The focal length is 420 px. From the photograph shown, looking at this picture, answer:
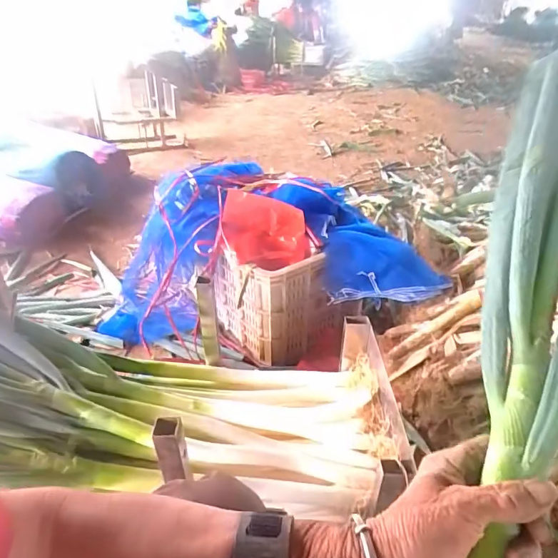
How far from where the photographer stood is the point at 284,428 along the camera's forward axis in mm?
619

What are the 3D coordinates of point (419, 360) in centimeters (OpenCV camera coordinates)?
(30.3, 17.7, 90.3)

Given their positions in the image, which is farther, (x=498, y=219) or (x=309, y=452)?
(x=309, y=452)

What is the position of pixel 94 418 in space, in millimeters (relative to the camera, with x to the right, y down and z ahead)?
(-238, 180, 539)

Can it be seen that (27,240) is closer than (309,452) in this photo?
No

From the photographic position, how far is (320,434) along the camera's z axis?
61.4 centimetres

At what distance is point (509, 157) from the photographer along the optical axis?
15.83 inches

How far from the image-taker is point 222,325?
4.015 feet

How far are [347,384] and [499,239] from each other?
0.413 meters

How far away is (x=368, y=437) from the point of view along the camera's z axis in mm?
591

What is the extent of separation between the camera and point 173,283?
4.668ft

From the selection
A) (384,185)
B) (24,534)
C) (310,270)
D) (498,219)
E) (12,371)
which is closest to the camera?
(24,534)

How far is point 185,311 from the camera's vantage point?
1.323 m

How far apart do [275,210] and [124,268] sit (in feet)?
2.806

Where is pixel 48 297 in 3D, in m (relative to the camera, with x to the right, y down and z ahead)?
(-0.752, 0.059, 1.365)

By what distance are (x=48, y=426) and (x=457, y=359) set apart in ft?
2.410

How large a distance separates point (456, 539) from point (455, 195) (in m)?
2.149

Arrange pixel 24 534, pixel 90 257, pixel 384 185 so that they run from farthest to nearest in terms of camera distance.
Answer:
1. pixel 384 185
2. pixel 90 257
3. pixel 24 534

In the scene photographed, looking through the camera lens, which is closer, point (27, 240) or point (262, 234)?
point (262, 234)

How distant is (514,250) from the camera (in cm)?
33.8

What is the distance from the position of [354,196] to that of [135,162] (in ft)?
4.786

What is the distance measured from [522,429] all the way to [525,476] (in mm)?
31

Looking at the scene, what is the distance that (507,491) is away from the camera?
0.262m
